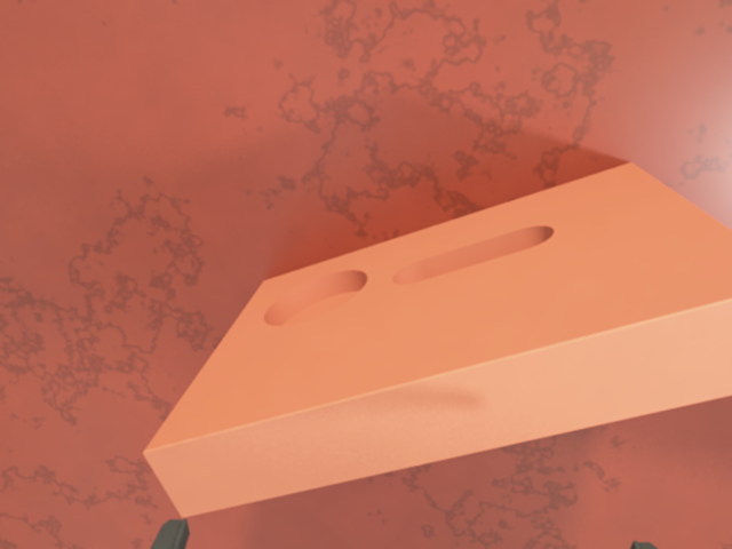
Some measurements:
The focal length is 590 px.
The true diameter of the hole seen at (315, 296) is 5cm.
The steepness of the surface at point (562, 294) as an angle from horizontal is 90°.
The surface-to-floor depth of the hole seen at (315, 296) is 1cm.
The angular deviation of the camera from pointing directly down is 23°.
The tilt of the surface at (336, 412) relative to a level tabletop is 0°.
